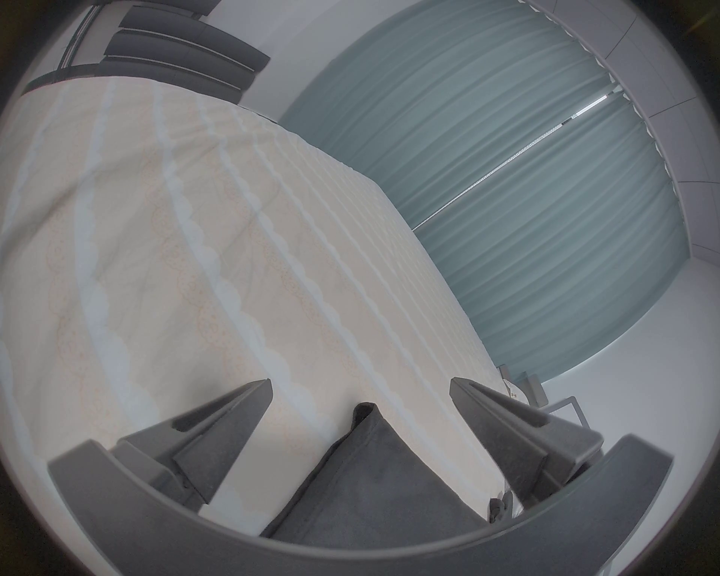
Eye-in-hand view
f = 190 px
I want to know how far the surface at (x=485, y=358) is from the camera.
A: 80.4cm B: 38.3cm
A: 80.4cm
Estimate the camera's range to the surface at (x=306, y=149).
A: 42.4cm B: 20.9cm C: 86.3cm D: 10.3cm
A: 42.4cm
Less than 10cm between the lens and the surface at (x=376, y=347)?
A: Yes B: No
B: No
